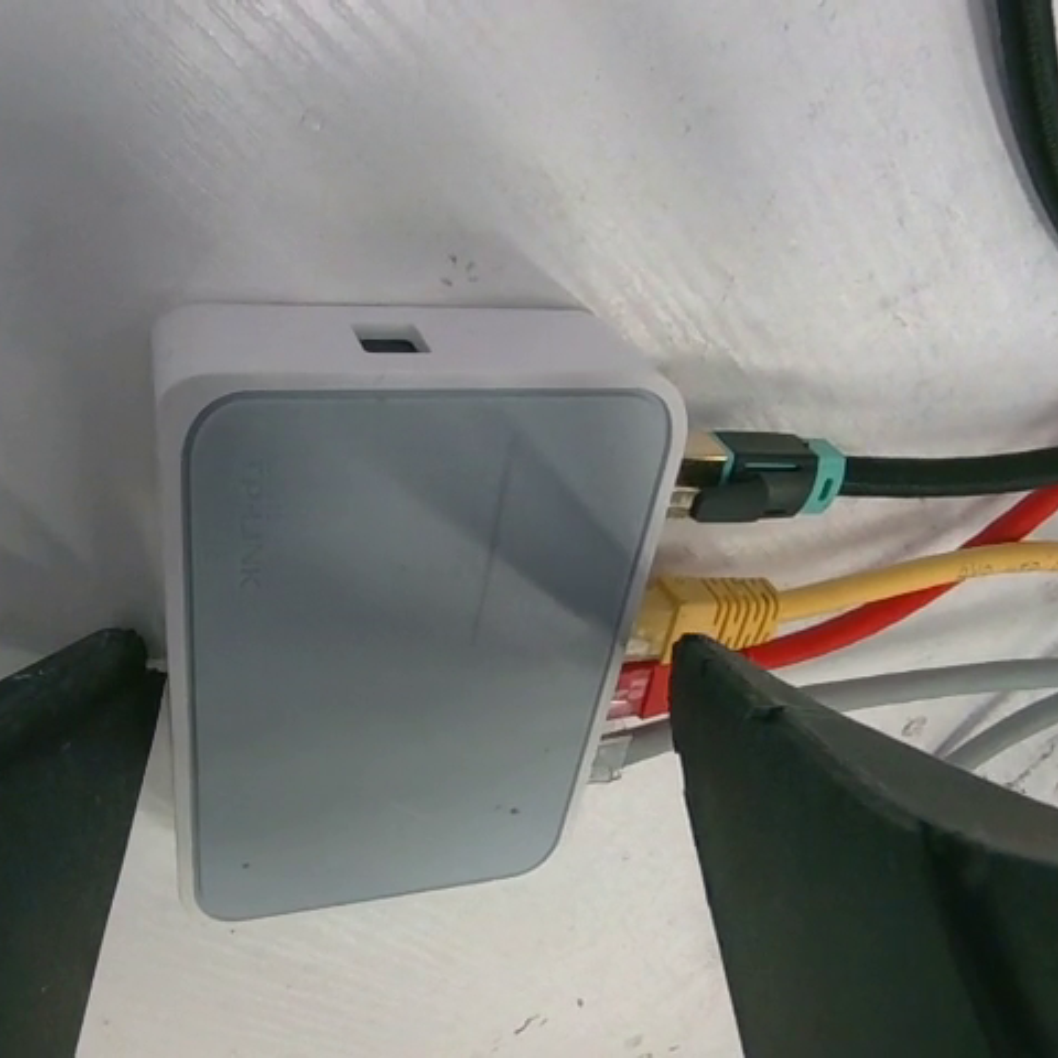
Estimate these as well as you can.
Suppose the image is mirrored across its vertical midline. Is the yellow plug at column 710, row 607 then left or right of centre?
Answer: left
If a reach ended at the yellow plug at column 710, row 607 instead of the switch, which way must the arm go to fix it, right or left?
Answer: left
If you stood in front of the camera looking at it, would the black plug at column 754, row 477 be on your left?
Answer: yes
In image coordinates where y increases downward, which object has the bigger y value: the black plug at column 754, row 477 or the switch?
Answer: the switch
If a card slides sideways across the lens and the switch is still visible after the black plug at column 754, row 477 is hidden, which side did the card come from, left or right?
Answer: right
